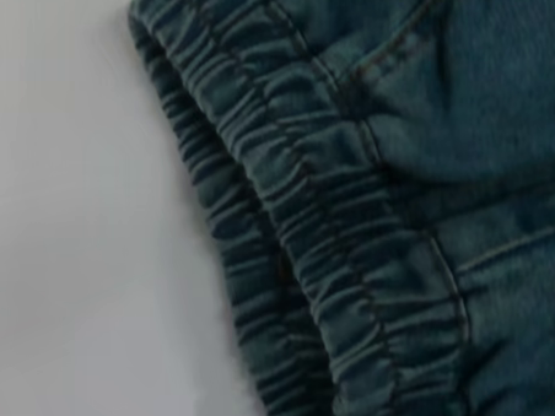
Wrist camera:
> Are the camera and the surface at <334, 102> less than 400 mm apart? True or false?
true
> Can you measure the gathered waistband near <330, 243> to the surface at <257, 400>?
My estimate is 52 mm.
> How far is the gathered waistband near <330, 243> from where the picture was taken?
224 mm from the camera.
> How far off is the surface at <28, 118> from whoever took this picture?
Looks like 240 mm.
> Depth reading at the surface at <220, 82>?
Estimated at 234 mm.
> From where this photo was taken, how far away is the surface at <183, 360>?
It's about 224 mm away.
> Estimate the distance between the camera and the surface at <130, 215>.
I'd say 233 mm.
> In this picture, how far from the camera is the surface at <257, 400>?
Roughly 222 mm.
